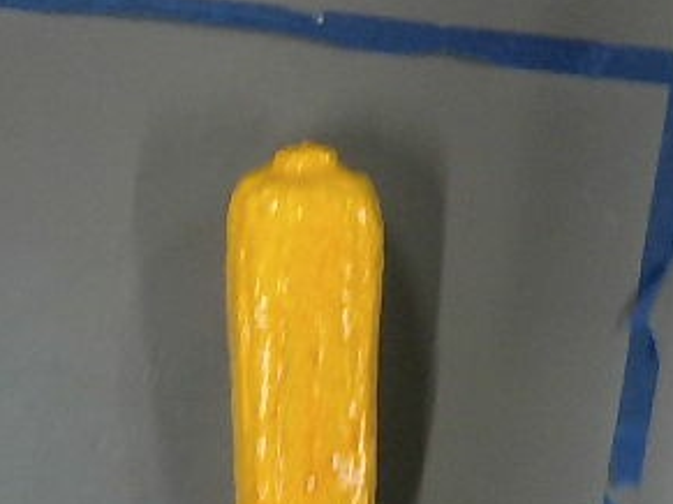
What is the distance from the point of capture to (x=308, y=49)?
314 mm

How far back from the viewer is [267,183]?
0.285 m

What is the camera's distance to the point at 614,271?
0.328 metres

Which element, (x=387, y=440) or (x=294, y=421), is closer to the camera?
(x=294, y=421)

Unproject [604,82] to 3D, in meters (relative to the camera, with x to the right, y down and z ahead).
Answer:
(0.077, -0.049, 0.323)

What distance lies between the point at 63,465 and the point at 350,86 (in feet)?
0.468

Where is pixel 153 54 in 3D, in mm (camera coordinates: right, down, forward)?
(-53, -57, 310)

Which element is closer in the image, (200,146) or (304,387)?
(304,387)

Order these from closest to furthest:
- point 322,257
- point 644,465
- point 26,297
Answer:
point 322,257, point 26,297, point 644,465

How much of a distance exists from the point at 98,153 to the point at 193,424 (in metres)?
0.086

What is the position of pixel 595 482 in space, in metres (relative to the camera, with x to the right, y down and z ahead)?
(0.079, 0.071, 0.334)

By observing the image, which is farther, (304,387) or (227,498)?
(227,498)

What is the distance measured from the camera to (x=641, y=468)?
33.5 centimetres

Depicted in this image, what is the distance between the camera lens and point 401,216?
0.319 m

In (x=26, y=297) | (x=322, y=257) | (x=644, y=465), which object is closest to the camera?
(x=322, y=257)

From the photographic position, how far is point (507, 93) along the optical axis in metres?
0.320

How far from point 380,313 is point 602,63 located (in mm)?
97

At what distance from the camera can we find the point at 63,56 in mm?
308

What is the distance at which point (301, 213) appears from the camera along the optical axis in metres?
0.280

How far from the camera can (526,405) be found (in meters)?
0.329

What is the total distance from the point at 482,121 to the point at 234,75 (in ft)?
0.241

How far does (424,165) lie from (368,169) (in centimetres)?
1.6

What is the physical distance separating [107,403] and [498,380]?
118 millimetres
